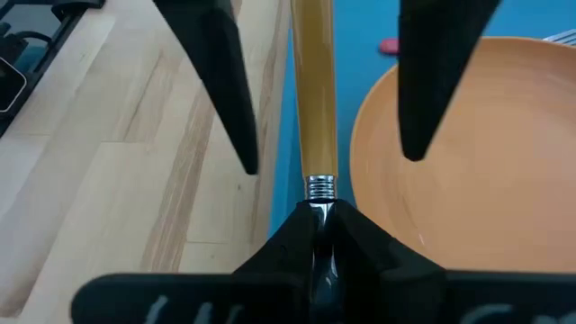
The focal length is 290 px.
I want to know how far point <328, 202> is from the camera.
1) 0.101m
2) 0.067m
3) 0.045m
1) 0.101m
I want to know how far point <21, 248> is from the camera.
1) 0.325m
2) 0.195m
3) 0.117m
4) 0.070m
2) 0.195m
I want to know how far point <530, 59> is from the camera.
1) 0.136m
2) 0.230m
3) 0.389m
2) 0.230m
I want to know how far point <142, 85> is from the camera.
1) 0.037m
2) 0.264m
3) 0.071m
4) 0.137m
2) 0.264m
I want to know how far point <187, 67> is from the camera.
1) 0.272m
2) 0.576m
1) 0.272m
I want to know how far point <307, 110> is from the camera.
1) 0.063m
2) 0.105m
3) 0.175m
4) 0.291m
2) 0.105m
